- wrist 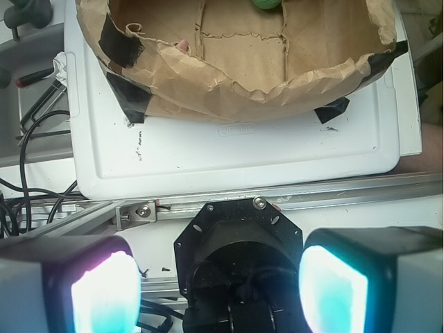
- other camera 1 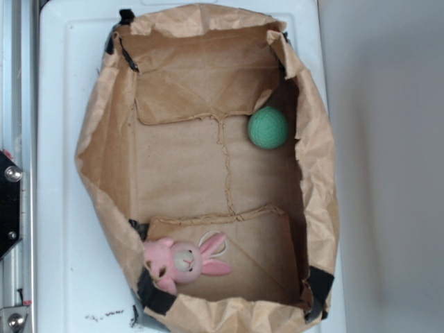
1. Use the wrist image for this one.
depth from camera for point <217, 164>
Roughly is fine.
29 cm.
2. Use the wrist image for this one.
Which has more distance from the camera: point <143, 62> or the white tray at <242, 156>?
The white tray at <242, 156>.
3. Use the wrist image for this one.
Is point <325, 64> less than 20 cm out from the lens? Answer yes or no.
No.
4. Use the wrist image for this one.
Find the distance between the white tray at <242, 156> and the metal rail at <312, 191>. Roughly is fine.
10 cm.
